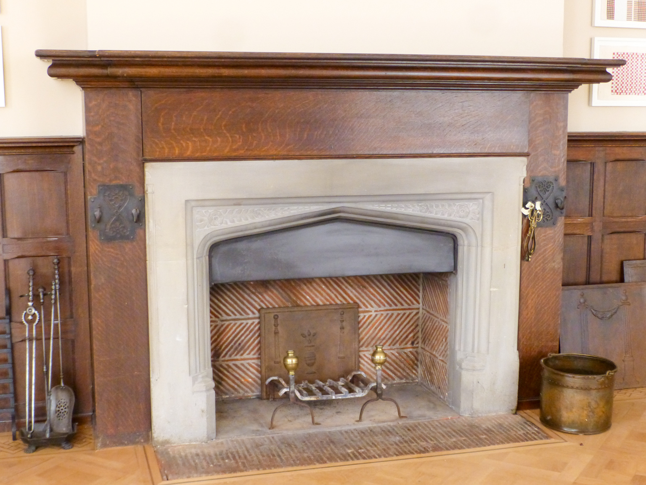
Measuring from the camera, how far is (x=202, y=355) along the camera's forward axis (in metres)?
3.63

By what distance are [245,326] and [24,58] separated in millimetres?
1937

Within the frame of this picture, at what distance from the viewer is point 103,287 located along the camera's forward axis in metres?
3.45

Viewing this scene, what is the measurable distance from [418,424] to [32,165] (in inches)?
101

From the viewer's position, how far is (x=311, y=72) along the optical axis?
3334mm

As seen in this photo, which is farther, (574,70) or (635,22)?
(635,22)

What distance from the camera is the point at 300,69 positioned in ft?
10.9

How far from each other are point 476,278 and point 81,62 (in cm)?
237

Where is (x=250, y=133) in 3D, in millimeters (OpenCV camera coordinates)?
(-368, -554, 3463)

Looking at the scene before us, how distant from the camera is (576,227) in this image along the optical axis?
445 cm

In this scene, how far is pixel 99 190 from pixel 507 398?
8.42ft

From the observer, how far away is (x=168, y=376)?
3559mm

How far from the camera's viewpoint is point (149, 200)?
3420 mm

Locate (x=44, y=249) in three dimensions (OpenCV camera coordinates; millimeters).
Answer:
(-1517, 36, 3717)

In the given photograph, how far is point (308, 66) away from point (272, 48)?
29cm

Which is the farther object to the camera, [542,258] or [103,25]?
[542,258]

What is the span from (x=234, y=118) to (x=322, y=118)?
455mm

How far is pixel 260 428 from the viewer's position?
382 cm

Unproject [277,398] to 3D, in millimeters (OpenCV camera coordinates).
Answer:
(-283, 974, 4262)

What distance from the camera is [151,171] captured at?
3.40 m
